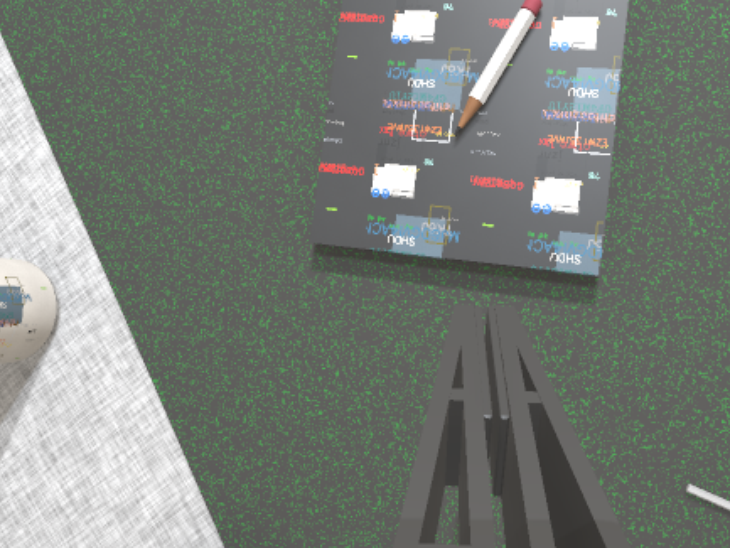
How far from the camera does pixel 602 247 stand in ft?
1.11

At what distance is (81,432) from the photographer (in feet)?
1.43

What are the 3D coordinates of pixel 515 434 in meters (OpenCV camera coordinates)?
(0.021, 0.022, 0.090)

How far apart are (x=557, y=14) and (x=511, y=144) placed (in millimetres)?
77

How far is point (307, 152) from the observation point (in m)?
0.40

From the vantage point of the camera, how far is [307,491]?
39.2 centimetres

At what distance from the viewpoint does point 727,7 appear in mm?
339

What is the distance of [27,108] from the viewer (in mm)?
461

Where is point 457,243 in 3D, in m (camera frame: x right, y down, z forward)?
(0.051, -0.017, 0.360)

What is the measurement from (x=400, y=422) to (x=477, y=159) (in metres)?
0.15

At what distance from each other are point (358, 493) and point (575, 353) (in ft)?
0.48

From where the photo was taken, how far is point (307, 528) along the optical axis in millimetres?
391

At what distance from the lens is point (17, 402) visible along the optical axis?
450 millimetres
